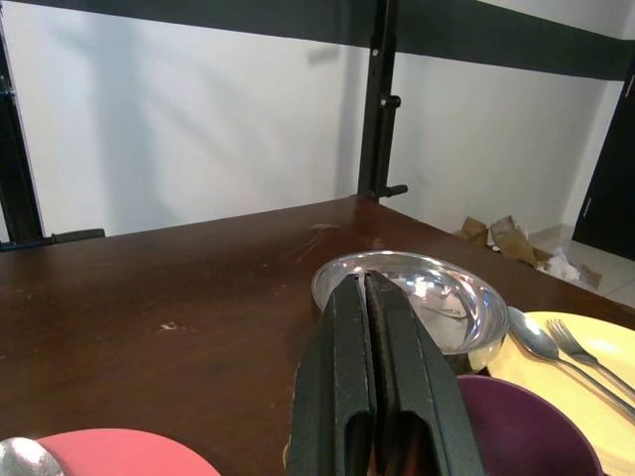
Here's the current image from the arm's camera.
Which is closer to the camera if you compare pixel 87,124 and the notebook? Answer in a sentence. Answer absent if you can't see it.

absent

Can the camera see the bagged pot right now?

no

